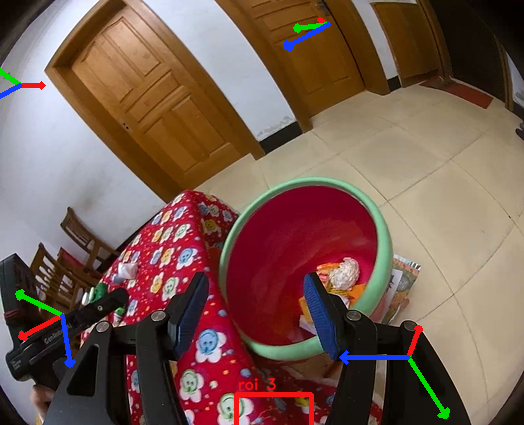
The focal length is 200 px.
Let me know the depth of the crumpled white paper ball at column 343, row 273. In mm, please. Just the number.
365
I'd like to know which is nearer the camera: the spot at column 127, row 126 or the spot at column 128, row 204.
spot at column 127, row 126
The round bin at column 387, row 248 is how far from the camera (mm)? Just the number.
158
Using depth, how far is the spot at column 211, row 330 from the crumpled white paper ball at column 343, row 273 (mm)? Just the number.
285
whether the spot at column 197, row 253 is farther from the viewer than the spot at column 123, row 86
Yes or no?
no
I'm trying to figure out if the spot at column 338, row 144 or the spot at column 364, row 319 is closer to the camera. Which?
spot at column 364, row 319
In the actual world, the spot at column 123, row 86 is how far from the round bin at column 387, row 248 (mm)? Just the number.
1924
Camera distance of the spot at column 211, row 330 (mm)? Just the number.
181
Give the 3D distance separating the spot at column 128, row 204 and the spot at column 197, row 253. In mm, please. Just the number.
1790
